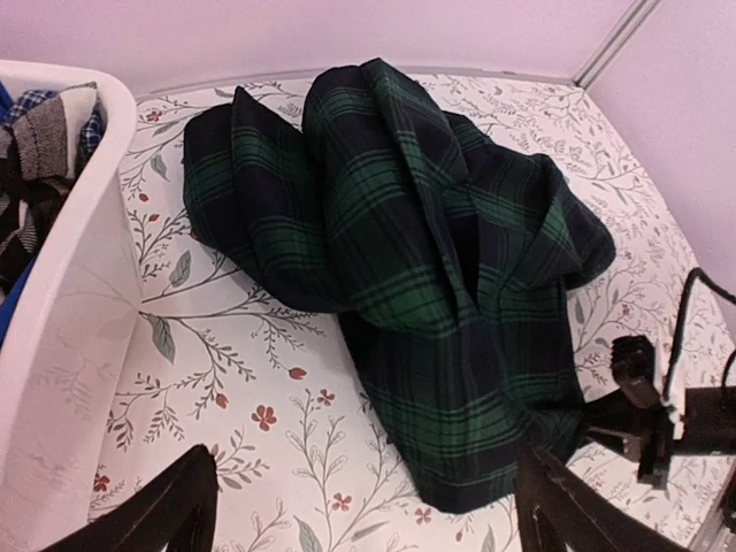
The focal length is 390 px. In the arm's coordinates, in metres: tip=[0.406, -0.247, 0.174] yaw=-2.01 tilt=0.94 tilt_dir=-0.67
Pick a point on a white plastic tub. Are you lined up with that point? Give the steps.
White plastic tub: at (81, 299)
Spot straight below the gripper: (291, 457)
Gap right in the image: about -0.103 m
Gap up in the image: about 0.051 m
Image right, in the arm's axes = (cos(yaw), sin(yaw)) = (cos(-2.01), sin(-2.01)) = (-0.425, -0.905)
Image up, in the arm's axes = (-sin(yaw), cos(yaw)) = (0.905, -0.425)
Move = gap right * image right + gap up * image up = -0.103 * (-0.425, -0.905) + 0.051 * (0.905, -0.425) = (0.090, 0.072) m
Goal = tip + move = (0.406, -0.247) + (0.090, 0.072) = (0.496, -0.175) m
Distance to move = sqrt(0.090^2 + 0.072^2) = 0.115 m
Lined up (within 0.02 m)? 0.115 >= 0.02, so no
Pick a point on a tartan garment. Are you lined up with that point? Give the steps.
Tartan garment: at (386, 217)
Spot straight below the gripper: (291, 457)
Gap right in the image: about 0.035 m
Gap up in the image: about 0.132 m
Image right, in the arm's axes = (cos(yaw), sin(yaw)) = (cos(-2.01), sin(-2.01)) = (-0.425, -0.905)
Image up, in the arm's axes = (-sin(yaw), cos(yaw)) = (0.905, -0.425)
Move = gap right * image right + gap up * image up = 0.035 * (-0.425, -0.905) + 0.132 * (0.905, -0.425) = (0.105, -0.088) m
Goal = tip + move = (0.406, -0.247) + (0.105, -0.088) = (0.511, -0.335) m
Distance to move = sqrt(0.105^2 + (-0.088)^2) = 0.137 m
Lined up (within 0.02 m)? 0.137 >= 0.02, so no
